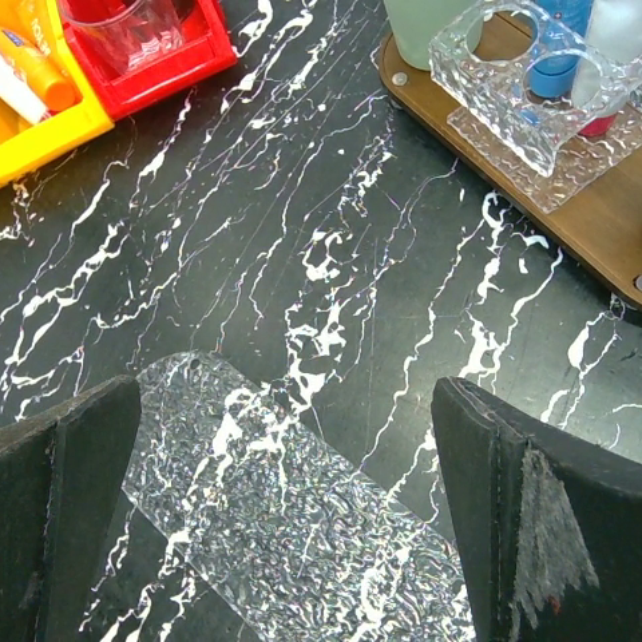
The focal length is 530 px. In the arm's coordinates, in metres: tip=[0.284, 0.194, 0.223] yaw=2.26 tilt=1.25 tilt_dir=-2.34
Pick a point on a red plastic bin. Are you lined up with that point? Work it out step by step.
Red plastic bin: pixel (207, 54)
Spot straight below the gripper: (389, 459)
Error right in the image: about -0.125 m
Error up in the image: about 0.326 m
Image right, in the arm's axes = (cos(yaw), sin(yaw)) = (cos(2.26), sin(2.26)) = (-0.636, 0.772)
Image up, in the arm's axes = (-sin(yaw), cos(yaw)) = (-0.772, -0.636)
Move = error right * image right + error up * image up = -0.125 * (-0.636, 0.772) + 0.326 * (-0.772, -0.636) = (-0.172, -0.304) m
New position = tip + move = (0.284, 0.194) + (-0.172, -0.304) = (0.112, -0.110) m
Distance to move = sqrt((-0.172)^2 + (-0.304)^2) = 0.349 m
Lined up (within 0.02 m)? 0.349 >= 0.02, so no
